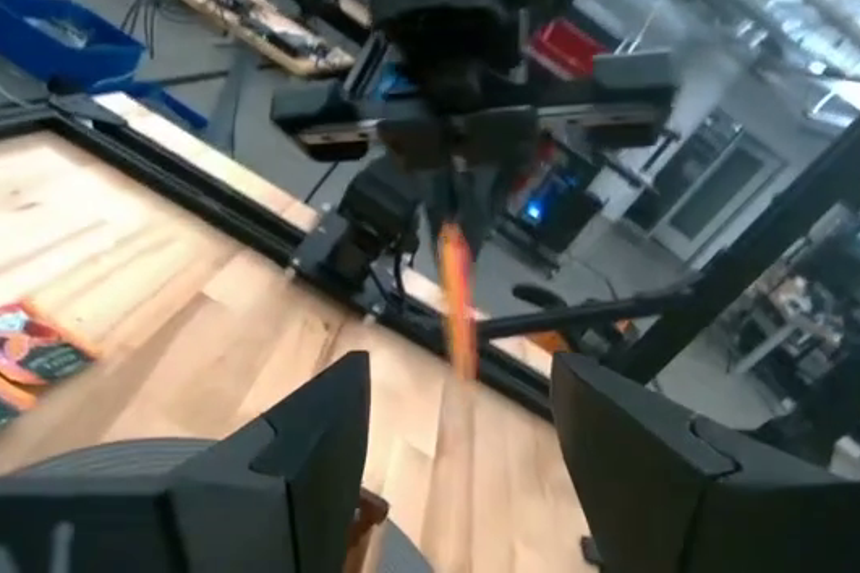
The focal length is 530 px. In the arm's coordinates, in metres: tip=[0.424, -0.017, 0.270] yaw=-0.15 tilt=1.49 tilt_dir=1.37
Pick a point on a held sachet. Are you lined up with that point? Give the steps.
Held sachet: pixel (455, 298)
Where the gripper would land if lowered vertically: below the image
Error right in the image ≈ 0.024 m
Error up in the image ≈ 0.109 m
Image right, in the arm's axes = (cos(yaw), sin(yaw)) = (cos(-0.15), sin(-0.15)) = (0.989, -0.149)
Image up, in the arm's axes = (-sin(yaw), cos(yaw)) = (0.149, 0.989)
Move = error right × image right + error up × image up = 0.024 × (0.989, -0.149) + 0.109 × (0.149, 0.989) = (0.040, 0.104) m
New position = tip + move = (0.424, -0.017) + (0.040, 0.104) = (0.464, 0.087) m
Distance to move = √(0.040² + 0.104²) = 0.111 m
Lined up (within 0.02 m)? 0.111 ≥ 0.02, so no
